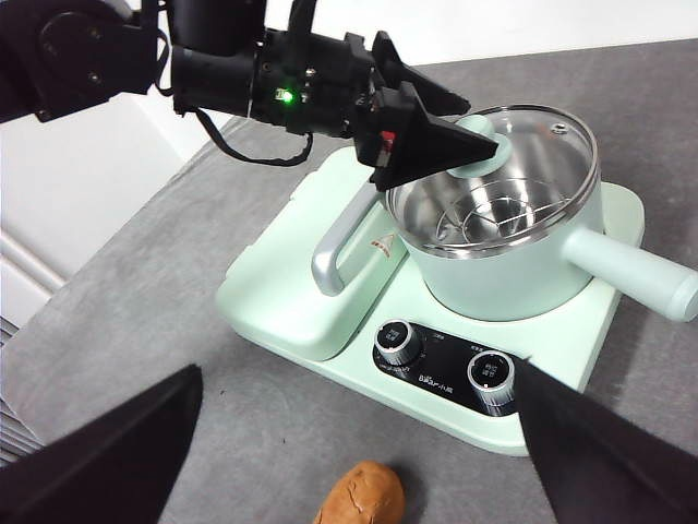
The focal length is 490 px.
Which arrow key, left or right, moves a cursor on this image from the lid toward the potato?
Left
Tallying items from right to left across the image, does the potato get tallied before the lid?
No
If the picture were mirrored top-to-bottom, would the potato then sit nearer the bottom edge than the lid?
No
